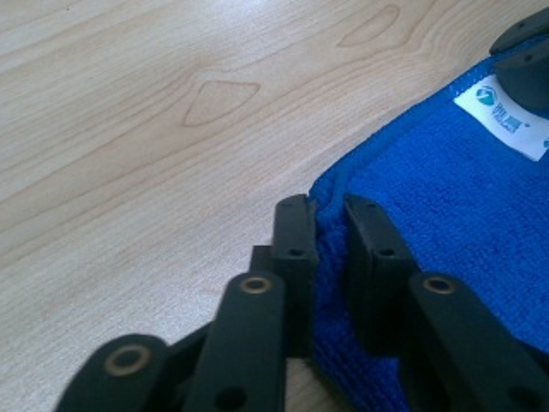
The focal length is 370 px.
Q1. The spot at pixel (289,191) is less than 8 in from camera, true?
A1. yes

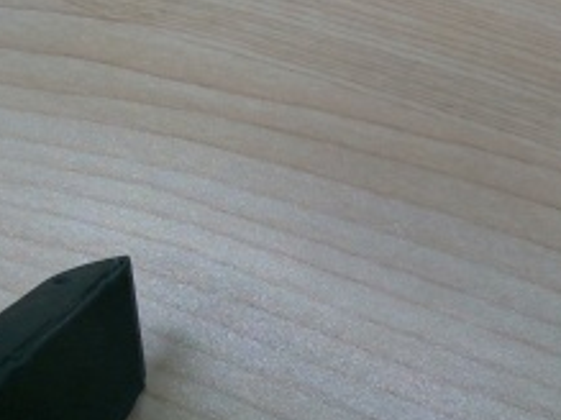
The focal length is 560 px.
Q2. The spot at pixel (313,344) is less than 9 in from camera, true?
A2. yes

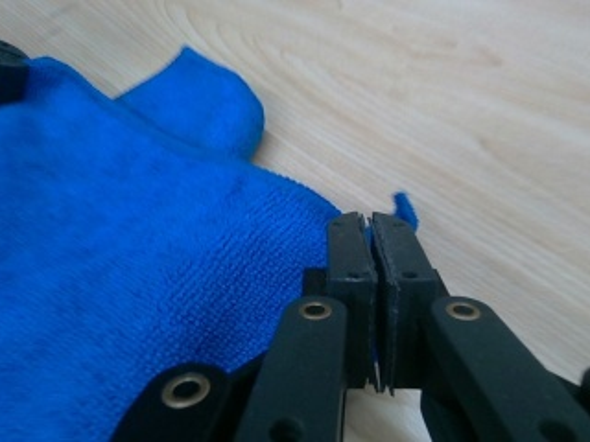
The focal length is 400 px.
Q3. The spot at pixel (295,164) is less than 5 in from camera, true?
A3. no

